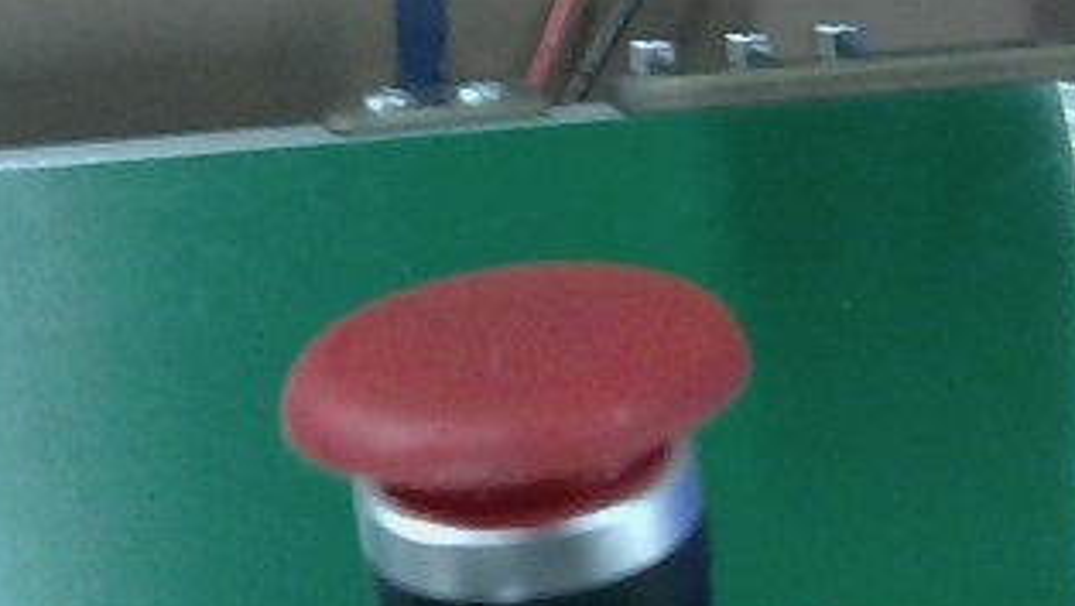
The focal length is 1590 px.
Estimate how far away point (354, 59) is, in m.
0.310
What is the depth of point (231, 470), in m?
0.249
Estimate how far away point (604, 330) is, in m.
0.149
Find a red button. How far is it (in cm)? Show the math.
Position in the image: (518, 395)
Endpoints: (292, 441), (749, 350)
Size in pixels = sqrt((749 - 292)**2 + (441 - 350)**2) = 466 px
Physical size ~ 4.3 cm
Distance = focal length * physical size / size in pixels = 1590 * 4.3 / 466 = 14.7 cm
